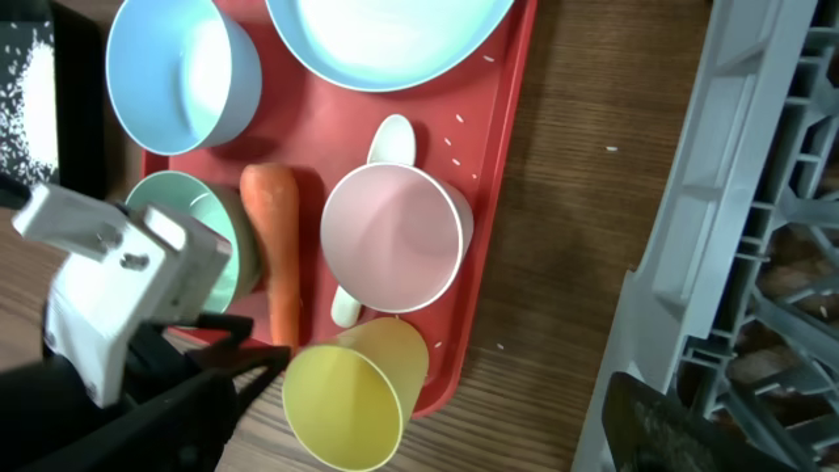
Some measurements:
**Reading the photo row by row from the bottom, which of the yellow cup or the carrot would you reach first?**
the yellow cup

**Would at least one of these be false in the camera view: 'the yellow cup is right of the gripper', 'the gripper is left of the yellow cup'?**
yes

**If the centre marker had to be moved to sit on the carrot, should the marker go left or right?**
left

